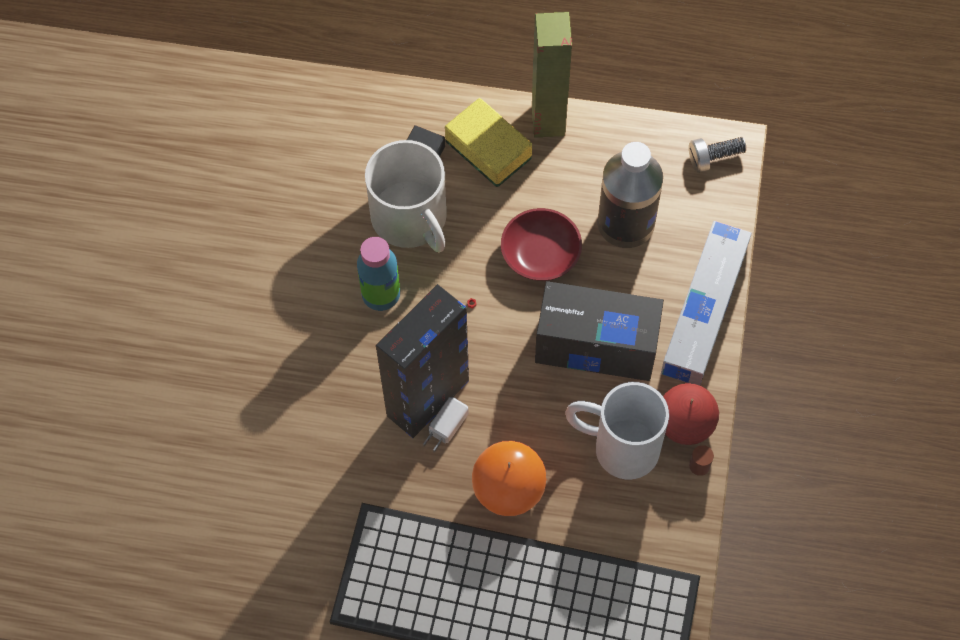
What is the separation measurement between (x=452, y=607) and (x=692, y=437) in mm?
305

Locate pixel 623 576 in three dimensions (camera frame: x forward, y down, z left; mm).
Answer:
(1711, 262, -146)

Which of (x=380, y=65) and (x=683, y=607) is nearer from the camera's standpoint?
(x=683, y=607)

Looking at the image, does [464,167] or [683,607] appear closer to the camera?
[683,607]

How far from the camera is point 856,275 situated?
9.454 ft

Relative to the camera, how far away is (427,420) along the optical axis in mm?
1794

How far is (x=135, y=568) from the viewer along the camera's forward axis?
5.698 feet

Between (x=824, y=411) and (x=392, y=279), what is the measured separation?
1.190m

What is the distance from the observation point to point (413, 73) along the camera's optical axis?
3065 millimetres

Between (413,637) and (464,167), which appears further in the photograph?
(464,167)

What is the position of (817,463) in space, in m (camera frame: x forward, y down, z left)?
(2.736, 0.234, -0.550)

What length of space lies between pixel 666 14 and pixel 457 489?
1582 mm

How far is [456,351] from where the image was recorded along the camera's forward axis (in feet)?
5.645

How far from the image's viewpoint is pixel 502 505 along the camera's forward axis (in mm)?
1709

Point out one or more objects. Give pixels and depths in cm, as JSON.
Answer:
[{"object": "bolt", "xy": [713, 151], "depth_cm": 191.4}, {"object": "charger", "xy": [447, 421], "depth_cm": 178.2}]

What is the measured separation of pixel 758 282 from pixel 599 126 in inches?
39.02

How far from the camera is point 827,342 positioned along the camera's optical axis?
2.828 m

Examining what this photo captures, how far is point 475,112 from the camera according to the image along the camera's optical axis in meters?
1.930
